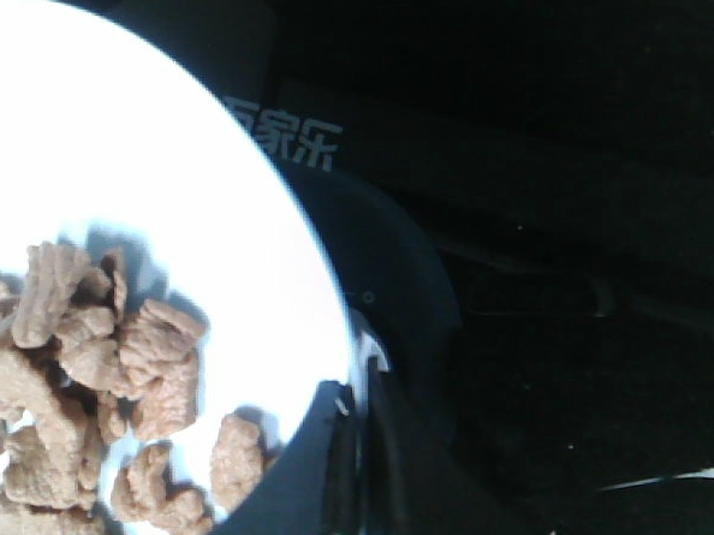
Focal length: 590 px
<question>Estimate depth: the point at [617, 201]. Answer in a sentence.</question>
<answer>Looking through the camera, the point at [617, 201] is about 16.2 cm away.</answer>
<question>Camera-to-point at [697, 424] range? Answer in a sentence.</question>
<answer>Relative to the camera, the point at [697, 424] sits at a depth of 15.3 cm.</answer>
<question>In this picture, how far from the camera is the point at [28, 497]? Answer in a sentence.</question>
<answer>The point at [28, 497] is at a depth of 14.0 cm.</answer>
<question>For this image, is the point at [583, 298] less than 9 cm away from the camera? True or false?</question>
<answer>false</answer>
<question>Between the point at [683, 256] and the point at [416, 356], what's the distance? Answer in a sentence.</question>
<answer>The actual distance between the point at [683, 256] and the point at [416, 356] is close to 7.5 cm.</answer>
<question>how far is it the point at [697, 424] to the point at [390, 251]
Answer in a sentence.</question>
<answer>The point at [697, 424] and the point at [390, 251] sit about 9.0 cm from each other.</answer>
<question>Taking depth into account, what's the distance between the point at [583, 298] and the point at [28, 497]? Answer in a sentence.</question>
<answer>A string stretched from the point at [583, 298] to the point at [28, 497] would measure 14.8 cm.</answer>
